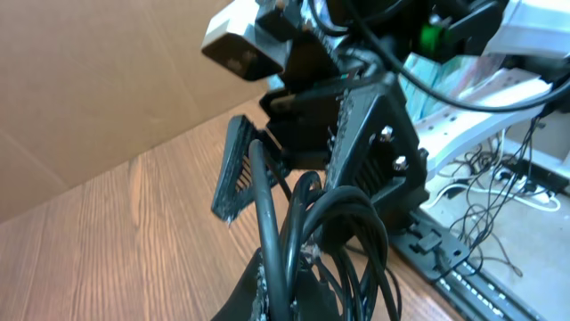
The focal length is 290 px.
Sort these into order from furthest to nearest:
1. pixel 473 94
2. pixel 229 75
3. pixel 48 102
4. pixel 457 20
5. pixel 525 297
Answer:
pixel 525 297 → pixel 229 75 → pixel 48 102 → pixel 473 94 → pixel 457 20

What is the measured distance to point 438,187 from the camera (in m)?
1.480

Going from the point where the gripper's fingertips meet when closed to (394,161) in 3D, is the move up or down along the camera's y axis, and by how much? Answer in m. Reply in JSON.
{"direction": "up", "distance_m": 0.033}

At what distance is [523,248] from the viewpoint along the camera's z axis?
46.52 inches

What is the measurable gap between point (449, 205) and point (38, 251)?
5.024 feet

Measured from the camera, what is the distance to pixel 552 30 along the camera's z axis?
0.992ft

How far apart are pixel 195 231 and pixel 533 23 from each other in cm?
55.4

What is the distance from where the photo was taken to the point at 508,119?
1.155ft

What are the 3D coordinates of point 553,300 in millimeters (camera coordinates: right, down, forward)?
(965, 501, 1037)

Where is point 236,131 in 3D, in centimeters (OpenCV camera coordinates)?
(-3.7, -2.2, 21.9)

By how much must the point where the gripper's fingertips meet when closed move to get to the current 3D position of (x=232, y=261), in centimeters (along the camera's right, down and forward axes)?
(-8.7, 13.1, 37.9)

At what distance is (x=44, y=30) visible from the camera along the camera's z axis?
0.559 metres

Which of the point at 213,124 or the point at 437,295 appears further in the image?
the point at 213,124

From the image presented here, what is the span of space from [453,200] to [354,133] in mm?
1511

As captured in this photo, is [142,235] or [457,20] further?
[142,235]

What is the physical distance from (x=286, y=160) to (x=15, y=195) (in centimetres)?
79.1

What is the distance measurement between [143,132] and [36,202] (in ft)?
1.031

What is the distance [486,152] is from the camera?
154.2cm

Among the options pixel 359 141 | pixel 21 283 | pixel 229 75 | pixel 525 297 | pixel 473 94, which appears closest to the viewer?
pixel 359 141

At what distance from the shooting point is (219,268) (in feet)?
1.542

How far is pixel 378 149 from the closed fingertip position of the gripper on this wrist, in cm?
8.5

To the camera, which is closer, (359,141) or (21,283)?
(359,141)

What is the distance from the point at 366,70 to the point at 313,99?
0.035 metres

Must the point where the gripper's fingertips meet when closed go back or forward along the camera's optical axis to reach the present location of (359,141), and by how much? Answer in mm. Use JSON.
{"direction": "forward", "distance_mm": 39}

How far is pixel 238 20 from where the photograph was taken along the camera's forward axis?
0.492 feet

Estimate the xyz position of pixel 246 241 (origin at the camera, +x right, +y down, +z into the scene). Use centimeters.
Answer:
(-6.8, 13.7, 49.6)

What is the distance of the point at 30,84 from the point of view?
592 millimetres
